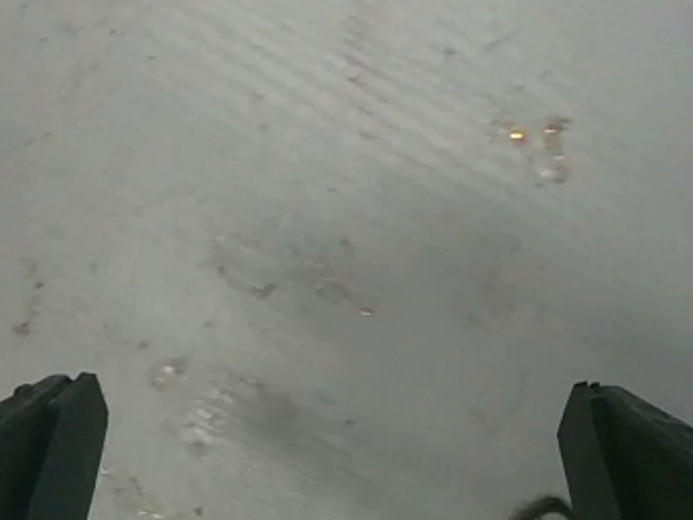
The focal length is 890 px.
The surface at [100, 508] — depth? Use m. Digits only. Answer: 0.224
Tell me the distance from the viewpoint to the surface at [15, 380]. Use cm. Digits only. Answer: 22.5
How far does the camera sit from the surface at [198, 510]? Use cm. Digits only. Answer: 22.1
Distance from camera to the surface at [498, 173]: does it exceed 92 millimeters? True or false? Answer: True.
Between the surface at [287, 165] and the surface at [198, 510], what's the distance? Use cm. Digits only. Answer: 8.9
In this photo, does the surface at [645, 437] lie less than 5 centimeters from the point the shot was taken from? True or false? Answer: False.
